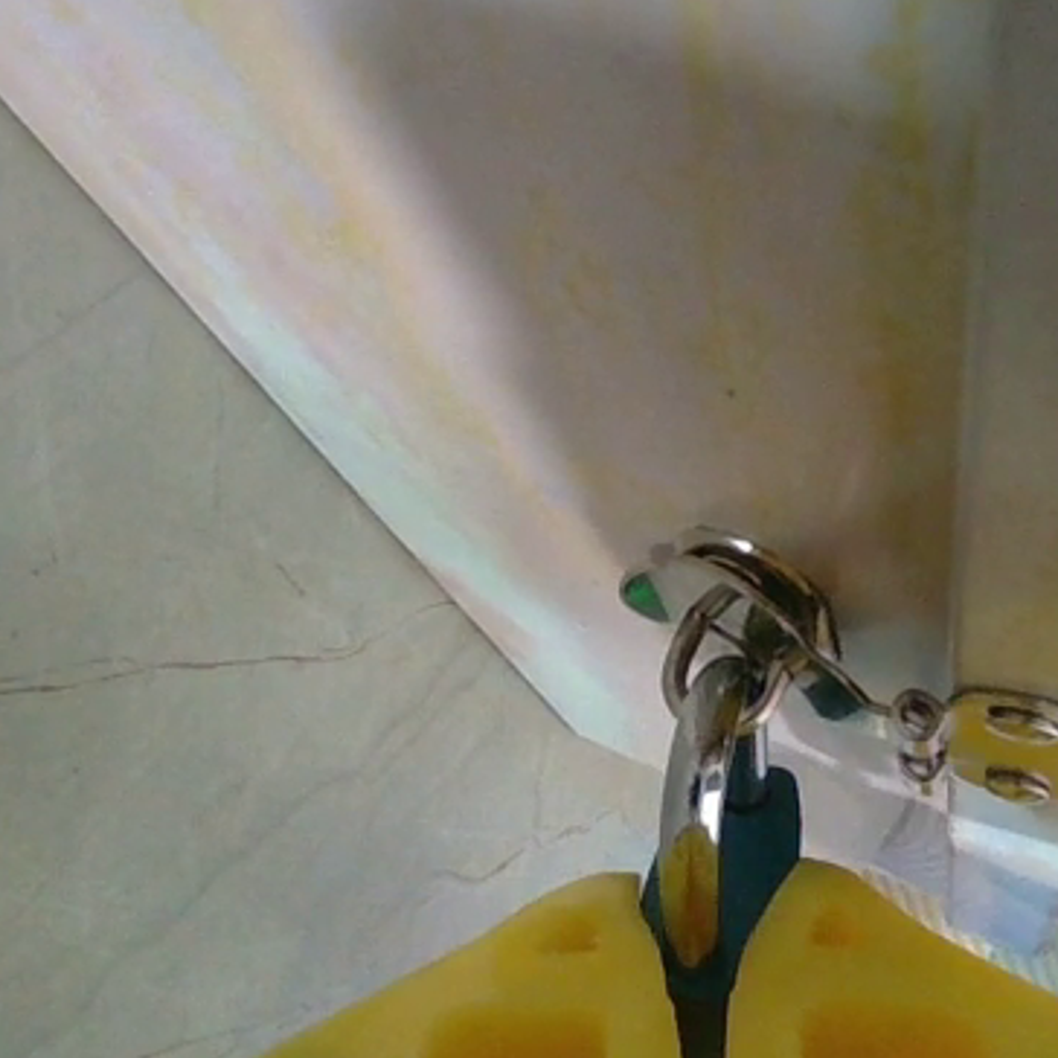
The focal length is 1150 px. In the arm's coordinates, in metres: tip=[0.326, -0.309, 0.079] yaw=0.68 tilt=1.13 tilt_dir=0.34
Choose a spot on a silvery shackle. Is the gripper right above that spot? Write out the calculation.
Silvery shackle: at (707, 748)
Where the gripper would land: (167, 692)
Error right in the picture ≈ 0.007 m
Error up in the picture ≈ 0.018 m (measured parallel to the ground, though from here the point appears below the landing spot)
Picture right, in the arm's axes = (cos(yaw), sin(yaw)) = (cos(0.68), sin(0.68)) = (0.778, 0.629)
Picture up, in the arm's axes = (-sin(yaw), cos(yaw)) = (-0.629, 0.778)
Move = error right × picture right + error up × picture up = 0.007 × (0.778, 0.629) + 0.018 × (-0.629, 0.778) = (-0.006, 0.018) m
New position = tip + move = (0.326, -0.309) + (-0.006, 0.018) = (0.320, -0.291) m
Distance to move = √((-0.006)² + 0.018²) = 0.019 m
Lined up (within 0.02 m)? 0.019 < 0.02, so yes
